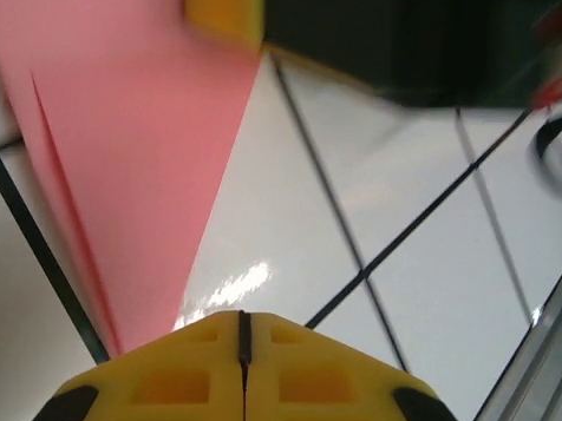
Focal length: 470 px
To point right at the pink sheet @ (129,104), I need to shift 3.4 cm to the left and 2.7 cm up.
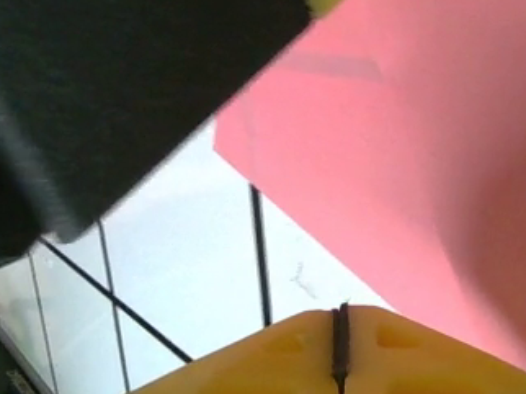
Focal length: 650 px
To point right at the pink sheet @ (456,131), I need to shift 1.8 cm to the right and 2.3 cm up.
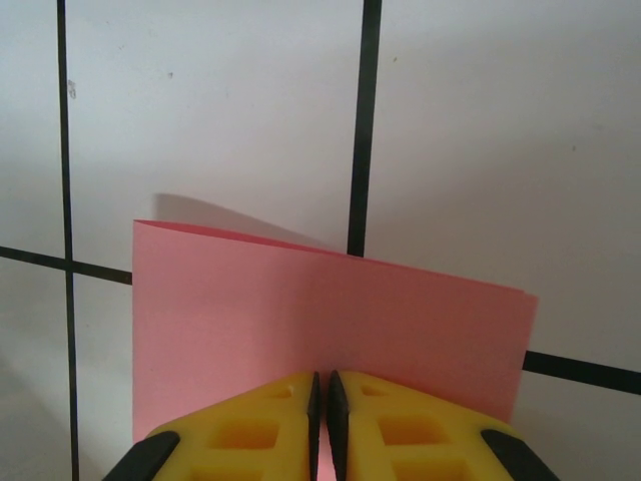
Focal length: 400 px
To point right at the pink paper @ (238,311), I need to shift 2.1 cm to the left and 1.6 cm up.
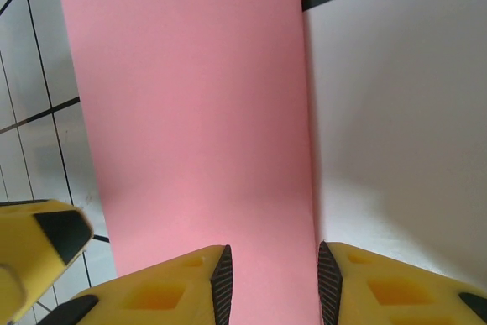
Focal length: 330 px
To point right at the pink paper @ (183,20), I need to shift 3.9 cm to the left and 5.4 cm up.
